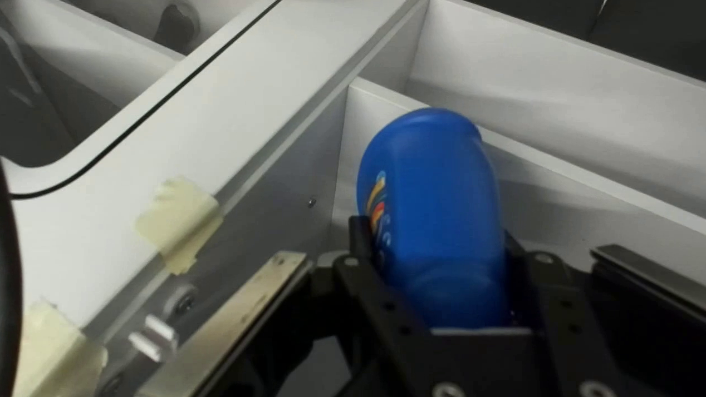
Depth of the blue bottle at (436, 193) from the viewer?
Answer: 5.5 inches
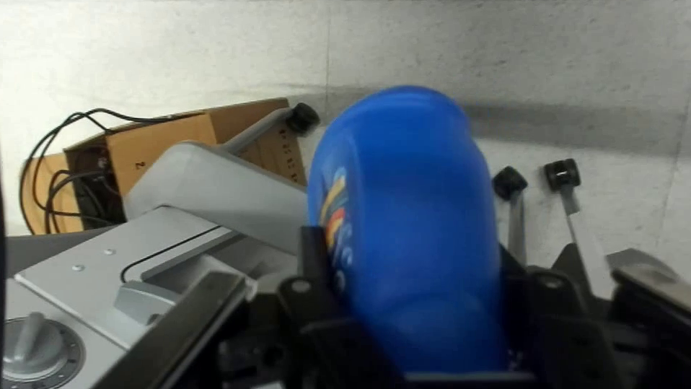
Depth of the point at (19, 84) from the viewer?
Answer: 52.8 inches
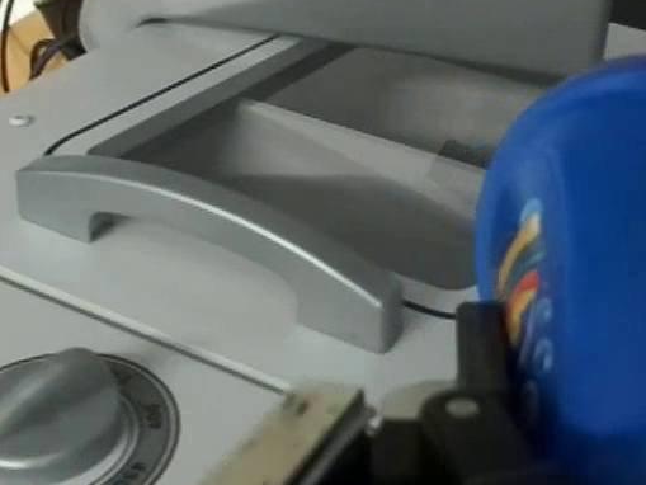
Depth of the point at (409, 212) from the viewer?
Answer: 15.0 inches
